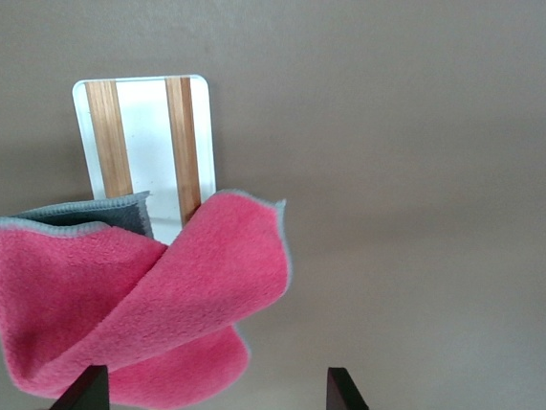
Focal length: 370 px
Query: Is the cloth at (126, 296) beyond where the jaws end up after a 2.3 cm advance along their pointing direction?
A) No B) Yes
Result: B
Query: The cloth at (126, 296), left or right of the fingertips, and how much?
A) right 5.2 cm B) left 5.2 cm
Result: B
Query: in my own camera frame should I move up or down so I'm pointing straight at the cloth at (126, 296)
A) up B) down
Result: A
